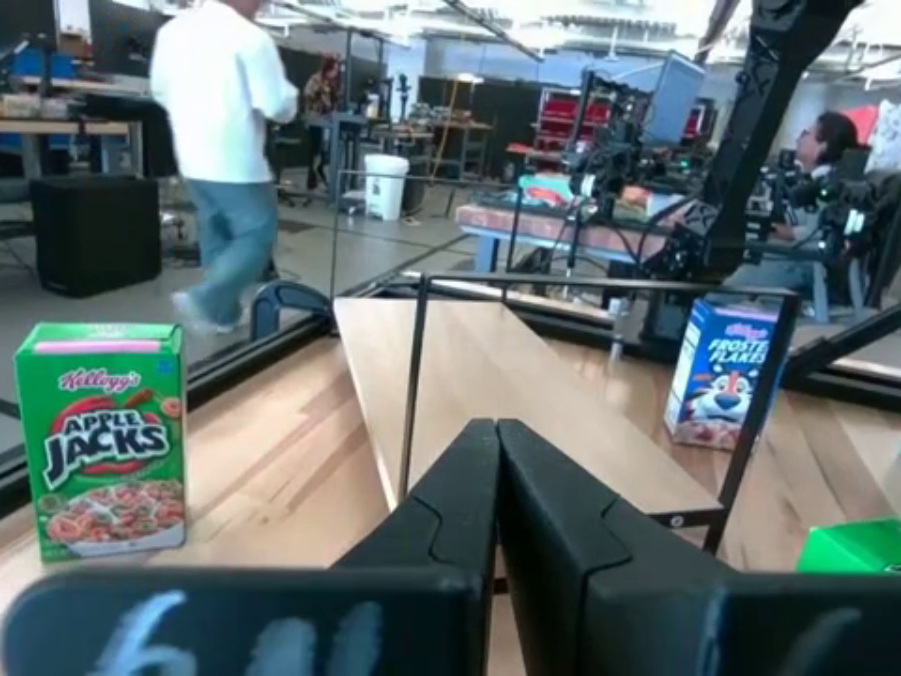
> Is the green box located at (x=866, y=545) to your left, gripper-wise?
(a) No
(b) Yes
a
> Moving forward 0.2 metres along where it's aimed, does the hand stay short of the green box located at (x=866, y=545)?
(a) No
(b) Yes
a
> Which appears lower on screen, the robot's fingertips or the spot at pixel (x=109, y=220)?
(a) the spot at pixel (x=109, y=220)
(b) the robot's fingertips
b
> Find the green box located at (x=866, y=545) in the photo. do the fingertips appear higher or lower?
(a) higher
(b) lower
a
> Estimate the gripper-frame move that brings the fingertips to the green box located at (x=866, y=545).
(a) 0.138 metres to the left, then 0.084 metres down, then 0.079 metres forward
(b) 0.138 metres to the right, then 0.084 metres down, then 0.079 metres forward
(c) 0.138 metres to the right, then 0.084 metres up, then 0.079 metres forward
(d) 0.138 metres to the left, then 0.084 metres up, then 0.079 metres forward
b
